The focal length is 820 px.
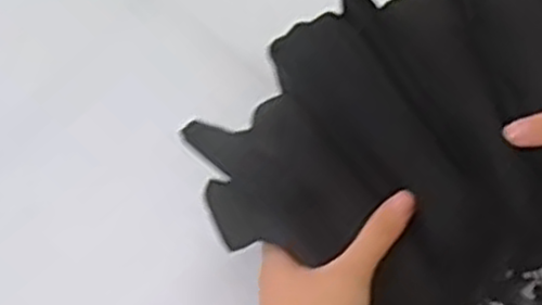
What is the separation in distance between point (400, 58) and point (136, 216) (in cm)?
27.2

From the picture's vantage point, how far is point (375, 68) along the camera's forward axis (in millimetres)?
468

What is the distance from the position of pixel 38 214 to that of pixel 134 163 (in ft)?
0.262

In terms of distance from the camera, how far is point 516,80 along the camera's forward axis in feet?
1.565

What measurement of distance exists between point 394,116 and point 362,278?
9.5cm

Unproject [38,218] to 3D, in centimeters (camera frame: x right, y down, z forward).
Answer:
(-17.1, 5.0, 63.6)

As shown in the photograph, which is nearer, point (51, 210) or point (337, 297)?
point (337, 297)

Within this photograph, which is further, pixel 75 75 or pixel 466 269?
pixel 75 75

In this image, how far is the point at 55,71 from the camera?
66.6 cm

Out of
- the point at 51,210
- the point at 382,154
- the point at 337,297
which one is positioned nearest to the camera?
the point at 337,297

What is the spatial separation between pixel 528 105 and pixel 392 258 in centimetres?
12.0

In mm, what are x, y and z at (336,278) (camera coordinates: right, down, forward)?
(34, 66, 426)

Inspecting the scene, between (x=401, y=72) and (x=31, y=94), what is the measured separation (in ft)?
1.047

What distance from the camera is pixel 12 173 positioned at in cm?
64.3

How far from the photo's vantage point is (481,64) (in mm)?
480

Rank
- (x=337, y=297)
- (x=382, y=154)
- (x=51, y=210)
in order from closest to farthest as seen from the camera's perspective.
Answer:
1. (x=337, y=297)
2. (x=382, y=154)
3. (x=51, y=210)

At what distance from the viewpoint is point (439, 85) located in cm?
46.6

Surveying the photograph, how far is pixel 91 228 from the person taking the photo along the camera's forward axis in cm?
64.2

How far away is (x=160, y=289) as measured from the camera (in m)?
0.632

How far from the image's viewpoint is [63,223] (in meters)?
0.639

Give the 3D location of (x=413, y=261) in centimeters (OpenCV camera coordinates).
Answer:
(8.1, 6.2, 45.8)

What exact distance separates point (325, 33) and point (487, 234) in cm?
15.3

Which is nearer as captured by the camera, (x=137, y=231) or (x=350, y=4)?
(x=350, y=4)
